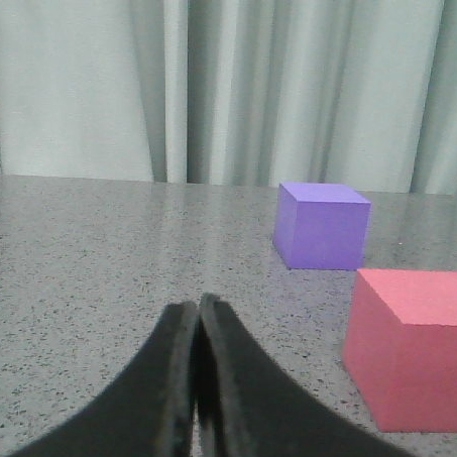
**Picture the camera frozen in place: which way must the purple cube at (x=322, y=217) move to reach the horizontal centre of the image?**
Left.

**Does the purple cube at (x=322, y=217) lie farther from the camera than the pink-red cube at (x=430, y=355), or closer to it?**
Farther.

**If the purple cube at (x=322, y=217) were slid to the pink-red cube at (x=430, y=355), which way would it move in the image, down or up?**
Down.

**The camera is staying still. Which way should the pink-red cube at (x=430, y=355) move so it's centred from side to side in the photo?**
Left.

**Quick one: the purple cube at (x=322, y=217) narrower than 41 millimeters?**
No.

